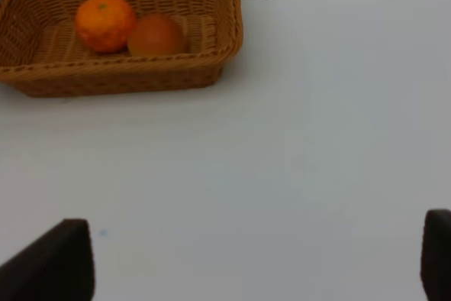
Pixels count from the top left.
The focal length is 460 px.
In this image, the depth of the tan basket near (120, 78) is roughly 51.2 centimetres.
Measured against the claw, the tan basket lies left.
